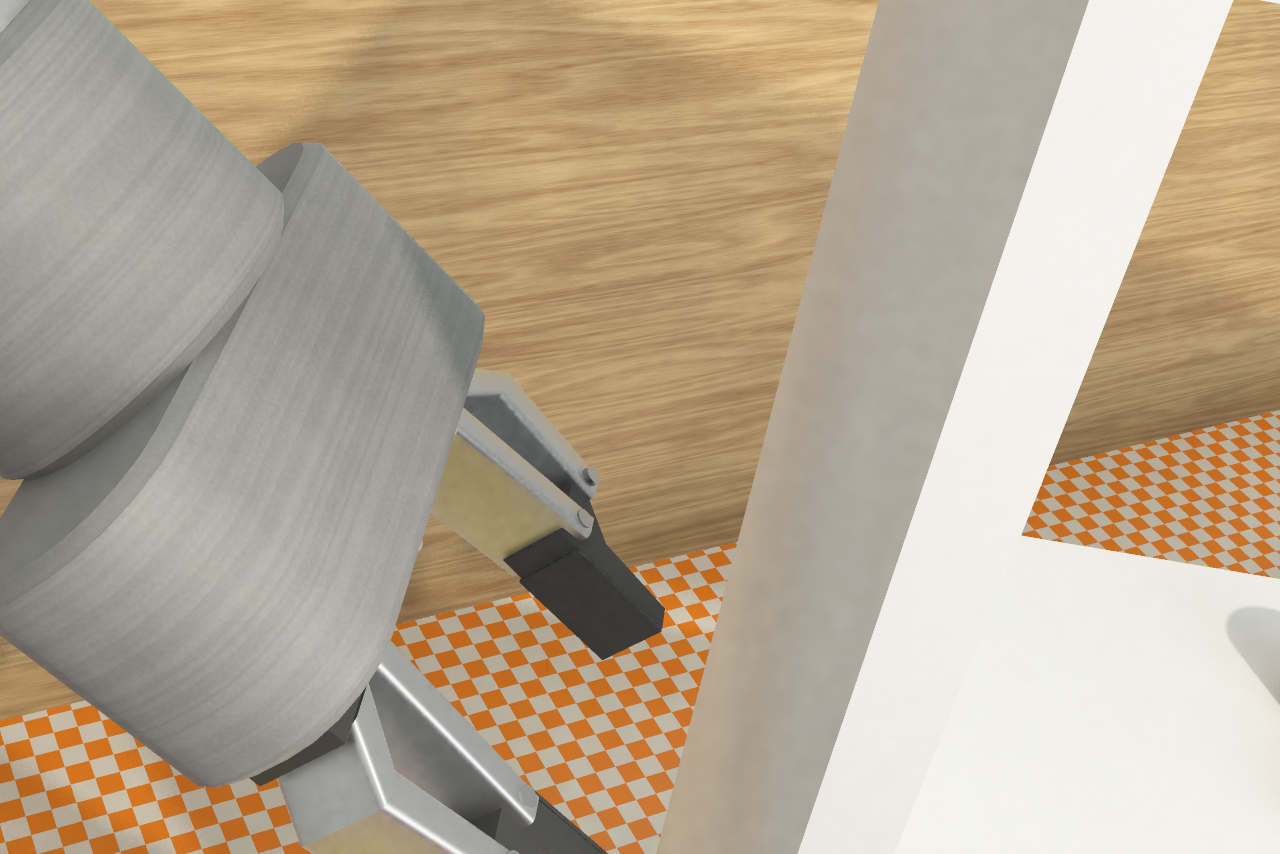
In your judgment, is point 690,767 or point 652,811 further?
point 652,811

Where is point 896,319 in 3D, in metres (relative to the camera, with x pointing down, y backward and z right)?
(-0.017, -0.268, 0.041)

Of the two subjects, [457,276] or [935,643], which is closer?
[935,643]

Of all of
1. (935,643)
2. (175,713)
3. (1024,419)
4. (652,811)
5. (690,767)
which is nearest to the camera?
(1024,419)

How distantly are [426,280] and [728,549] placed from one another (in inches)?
17.20

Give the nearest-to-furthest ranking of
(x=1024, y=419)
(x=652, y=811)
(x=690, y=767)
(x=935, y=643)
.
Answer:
(x=1024, y=419) → (x=935, y=643) → (x=690, y=767) → (x=652, y=811)

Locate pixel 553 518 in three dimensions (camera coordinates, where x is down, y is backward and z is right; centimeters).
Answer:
(2.0, -37.1, -1.9)

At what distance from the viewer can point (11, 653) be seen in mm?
648

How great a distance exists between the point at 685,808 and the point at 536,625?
25.8 cm

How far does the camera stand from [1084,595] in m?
0.415

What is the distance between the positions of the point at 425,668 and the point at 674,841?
22.9 cm

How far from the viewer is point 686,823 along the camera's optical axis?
0.446 meters

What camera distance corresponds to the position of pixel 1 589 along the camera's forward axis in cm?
26.2

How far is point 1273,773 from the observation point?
1.236 ft

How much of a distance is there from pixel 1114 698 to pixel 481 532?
15.0cm

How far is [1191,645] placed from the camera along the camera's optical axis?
407 mm

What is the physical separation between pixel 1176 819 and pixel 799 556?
10.8 centimetres

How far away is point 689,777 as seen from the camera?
45.7 centimetres

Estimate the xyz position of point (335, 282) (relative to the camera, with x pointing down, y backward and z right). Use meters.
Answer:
(-0.027, -0.316, -0.057)

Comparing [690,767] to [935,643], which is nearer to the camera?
[935,643]

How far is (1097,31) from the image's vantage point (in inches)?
7.38

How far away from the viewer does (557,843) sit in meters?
0.321

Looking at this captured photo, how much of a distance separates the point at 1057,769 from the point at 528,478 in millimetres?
131
